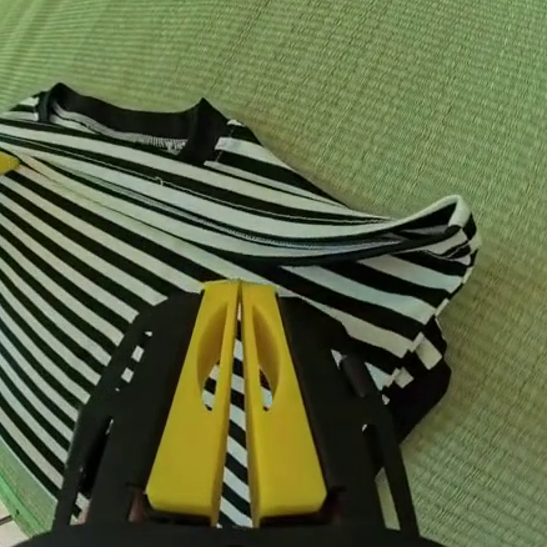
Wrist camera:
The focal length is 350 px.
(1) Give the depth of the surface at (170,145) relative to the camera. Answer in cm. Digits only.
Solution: 23.7
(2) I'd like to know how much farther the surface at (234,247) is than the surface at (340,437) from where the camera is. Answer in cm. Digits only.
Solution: 13.8
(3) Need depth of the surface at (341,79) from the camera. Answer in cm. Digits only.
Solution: 21.1
